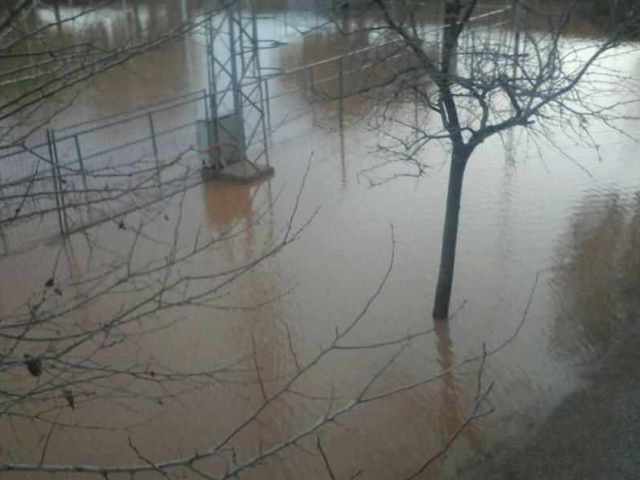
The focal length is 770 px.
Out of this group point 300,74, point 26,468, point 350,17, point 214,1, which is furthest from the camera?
point 300,74

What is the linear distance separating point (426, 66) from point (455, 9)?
26.8 inches

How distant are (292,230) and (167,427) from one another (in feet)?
16.8

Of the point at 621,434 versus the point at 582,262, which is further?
the point at 582,262

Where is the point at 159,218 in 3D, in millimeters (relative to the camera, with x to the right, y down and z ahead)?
(-2495, -335, 11997)

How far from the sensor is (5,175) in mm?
13060

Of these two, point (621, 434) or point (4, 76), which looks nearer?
point (4, 76)

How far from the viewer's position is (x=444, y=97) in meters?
8.12

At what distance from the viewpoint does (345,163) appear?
1461 cm

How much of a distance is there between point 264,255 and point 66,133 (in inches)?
519

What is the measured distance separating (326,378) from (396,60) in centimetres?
899

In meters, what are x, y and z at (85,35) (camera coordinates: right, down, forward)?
(-1.66, -1.45, 5.48)

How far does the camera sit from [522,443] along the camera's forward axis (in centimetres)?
677

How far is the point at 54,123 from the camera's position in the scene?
17.7m

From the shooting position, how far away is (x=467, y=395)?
7688 mm

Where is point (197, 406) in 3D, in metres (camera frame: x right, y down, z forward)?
(-1.19, 1.62, 7.49)

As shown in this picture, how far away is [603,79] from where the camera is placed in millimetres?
19750

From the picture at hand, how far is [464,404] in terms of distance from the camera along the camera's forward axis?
7565mm

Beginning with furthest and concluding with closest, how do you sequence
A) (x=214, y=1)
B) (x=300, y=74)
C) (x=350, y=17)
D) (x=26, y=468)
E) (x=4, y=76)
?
1. (x=300, y=74)
2. (x=350, y=17)
3. (x=214, y=1)
4. (x=4, y=76)
5. (x=26, y=468)

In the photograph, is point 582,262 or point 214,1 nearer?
point 214,1

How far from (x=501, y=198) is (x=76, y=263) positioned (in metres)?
6.79

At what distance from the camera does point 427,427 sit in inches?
284

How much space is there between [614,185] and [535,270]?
403cm
